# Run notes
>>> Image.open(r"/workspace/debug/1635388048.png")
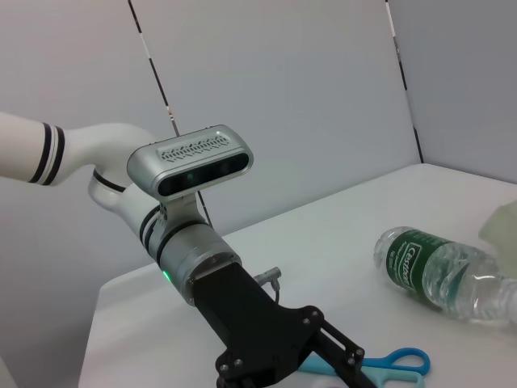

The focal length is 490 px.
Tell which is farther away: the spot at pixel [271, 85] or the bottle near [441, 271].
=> The spot at pixel [271, 85]
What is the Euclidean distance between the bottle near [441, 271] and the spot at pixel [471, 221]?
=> About 222 mm
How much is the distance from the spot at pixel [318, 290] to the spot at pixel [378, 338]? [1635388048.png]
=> About 125 mm
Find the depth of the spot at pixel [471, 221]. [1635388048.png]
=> About 611 mm
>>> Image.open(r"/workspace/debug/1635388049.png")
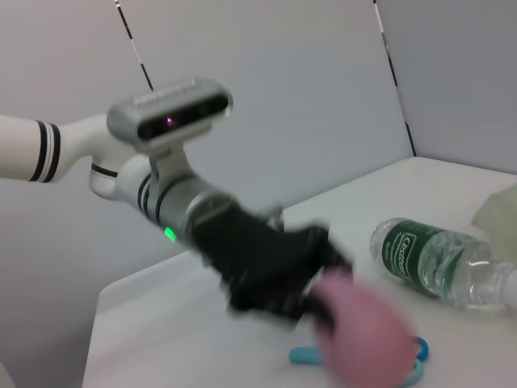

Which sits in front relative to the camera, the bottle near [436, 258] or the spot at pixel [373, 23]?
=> The bottle near [436, 258]
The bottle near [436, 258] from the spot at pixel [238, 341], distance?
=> About 215 mm
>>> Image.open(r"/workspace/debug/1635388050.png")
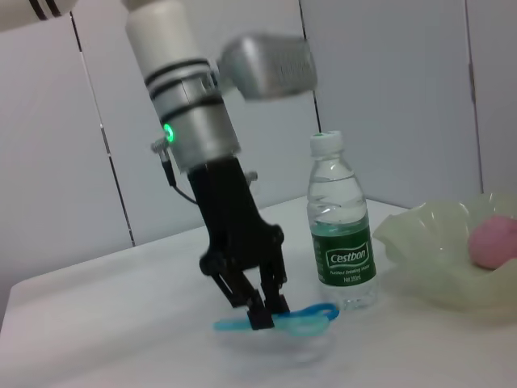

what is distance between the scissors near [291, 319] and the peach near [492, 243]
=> About 249 mm
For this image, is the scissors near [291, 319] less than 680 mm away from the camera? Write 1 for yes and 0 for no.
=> 1
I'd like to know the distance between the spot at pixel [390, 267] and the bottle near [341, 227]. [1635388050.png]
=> About 143 mm
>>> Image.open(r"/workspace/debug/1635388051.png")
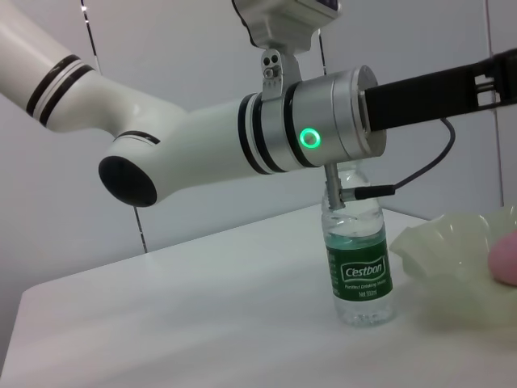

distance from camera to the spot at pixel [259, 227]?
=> About 889 mm
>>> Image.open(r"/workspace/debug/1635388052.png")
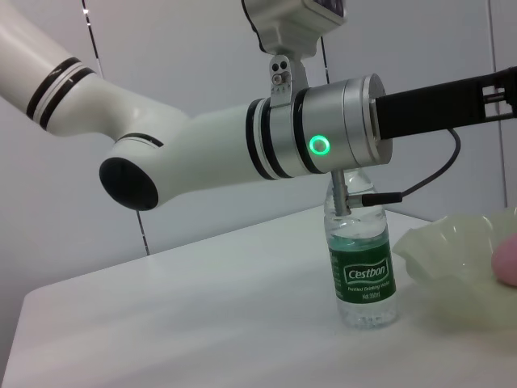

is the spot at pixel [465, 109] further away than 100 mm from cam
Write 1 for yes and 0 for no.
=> 1
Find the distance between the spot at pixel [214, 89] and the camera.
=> About 867 mm
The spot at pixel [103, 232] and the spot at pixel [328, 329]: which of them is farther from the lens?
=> The spot at pixel [103, 232]
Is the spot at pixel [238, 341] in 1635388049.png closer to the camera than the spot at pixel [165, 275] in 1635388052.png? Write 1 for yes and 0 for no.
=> 1
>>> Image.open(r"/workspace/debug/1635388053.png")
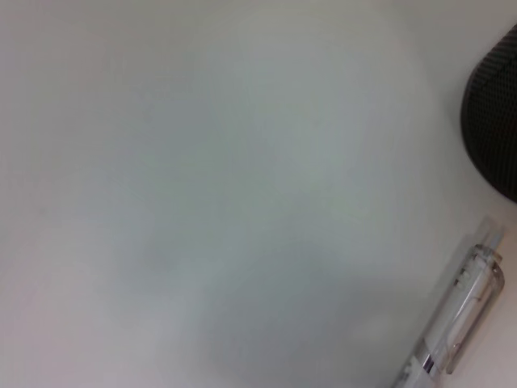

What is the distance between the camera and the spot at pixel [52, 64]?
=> About 212 mm
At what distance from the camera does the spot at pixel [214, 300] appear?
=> About 195 mm
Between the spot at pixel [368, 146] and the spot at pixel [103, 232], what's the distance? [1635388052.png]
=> About 616 mm
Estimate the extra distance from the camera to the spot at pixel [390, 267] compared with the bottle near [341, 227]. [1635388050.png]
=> About 108 mm
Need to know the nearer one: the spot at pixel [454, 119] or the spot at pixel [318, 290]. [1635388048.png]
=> The spot at pixel [318, 290]
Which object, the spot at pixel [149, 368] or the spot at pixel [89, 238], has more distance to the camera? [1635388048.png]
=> The spot at pixel [89, 238]
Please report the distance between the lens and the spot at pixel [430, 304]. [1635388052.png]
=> About 508 mm
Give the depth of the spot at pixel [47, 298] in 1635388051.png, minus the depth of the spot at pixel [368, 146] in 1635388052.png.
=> 386 mm
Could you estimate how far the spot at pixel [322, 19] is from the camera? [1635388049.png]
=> About 824 mm
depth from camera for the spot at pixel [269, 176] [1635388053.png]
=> About 203 mm
